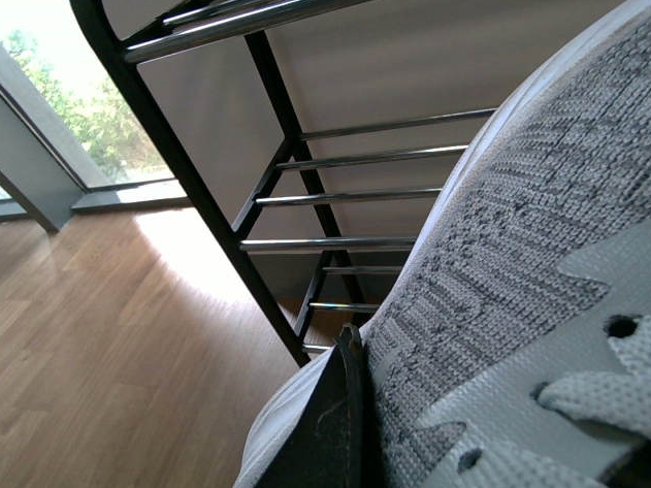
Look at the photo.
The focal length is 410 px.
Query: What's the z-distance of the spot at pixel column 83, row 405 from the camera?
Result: 842 mm
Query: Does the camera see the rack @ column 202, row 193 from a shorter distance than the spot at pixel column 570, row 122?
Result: no
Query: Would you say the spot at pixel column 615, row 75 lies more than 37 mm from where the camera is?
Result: yes
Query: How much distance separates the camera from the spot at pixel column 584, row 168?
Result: 78 mm
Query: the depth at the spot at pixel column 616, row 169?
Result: 73 mm
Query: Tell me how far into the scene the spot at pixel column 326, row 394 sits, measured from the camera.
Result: 73 mm
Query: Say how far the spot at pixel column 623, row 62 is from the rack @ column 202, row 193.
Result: 309 mm
